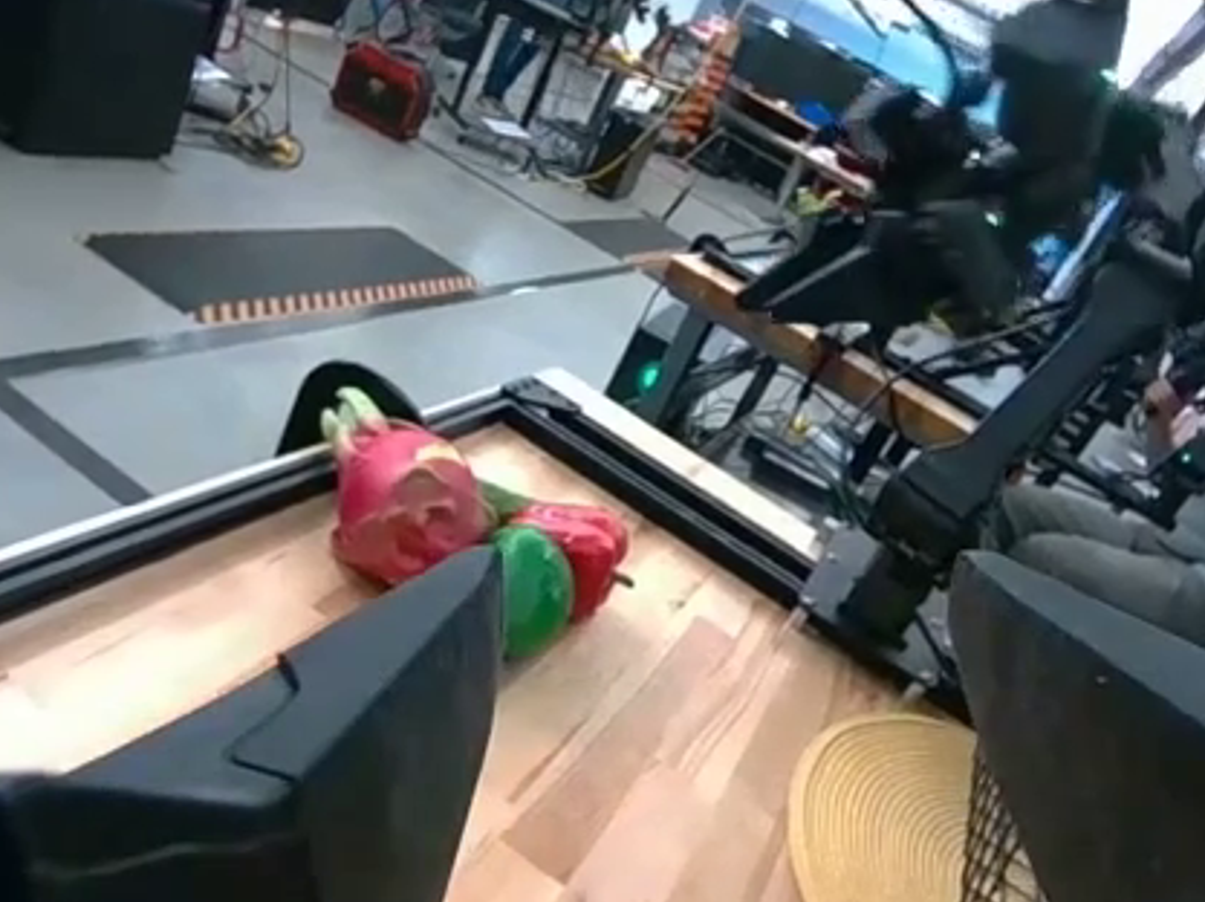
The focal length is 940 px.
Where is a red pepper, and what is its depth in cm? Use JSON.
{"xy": [588, 530], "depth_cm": 61.2}
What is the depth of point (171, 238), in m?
2.895
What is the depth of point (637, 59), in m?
5.351
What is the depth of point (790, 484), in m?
2.772
